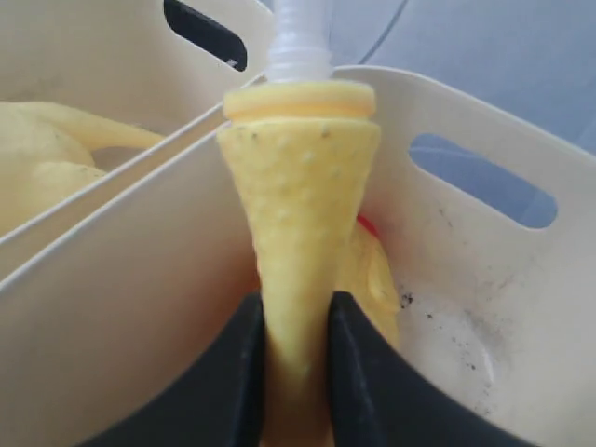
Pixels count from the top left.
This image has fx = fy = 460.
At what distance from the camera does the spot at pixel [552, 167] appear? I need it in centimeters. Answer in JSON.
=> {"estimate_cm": 19.9}
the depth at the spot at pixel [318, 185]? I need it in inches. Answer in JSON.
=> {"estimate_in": 3.6}
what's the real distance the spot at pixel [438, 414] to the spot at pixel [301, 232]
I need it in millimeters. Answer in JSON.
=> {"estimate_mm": 42}
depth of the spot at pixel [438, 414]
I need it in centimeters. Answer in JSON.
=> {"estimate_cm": 6.5}
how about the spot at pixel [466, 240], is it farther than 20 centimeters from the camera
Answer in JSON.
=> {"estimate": true}
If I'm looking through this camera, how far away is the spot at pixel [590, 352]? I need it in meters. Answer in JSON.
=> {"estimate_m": 0.183}
